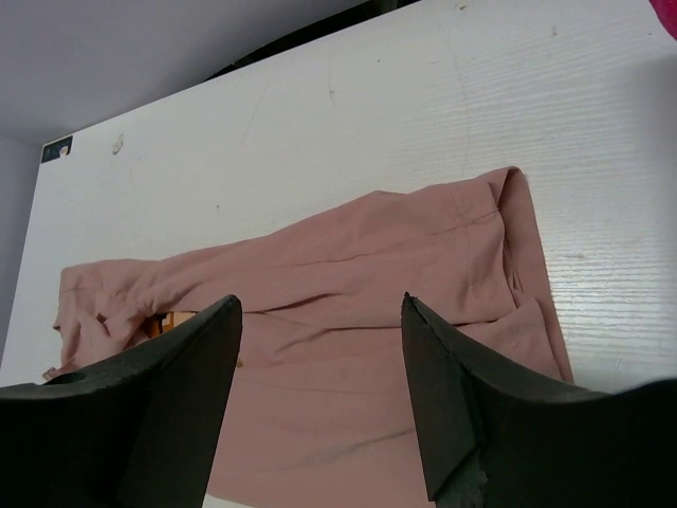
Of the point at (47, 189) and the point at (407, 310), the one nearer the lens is the point at (407, 310).
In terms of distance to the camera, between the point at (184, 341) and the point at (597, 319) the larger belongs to the point at (597, 319).
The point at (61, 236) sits 0.654 m from the camera.
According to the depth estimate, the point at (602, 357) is 0.246 m from the camera.
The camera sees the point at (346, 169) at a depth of 0.374 m.
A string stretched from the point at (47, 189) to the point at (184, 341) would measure 0.795 m.
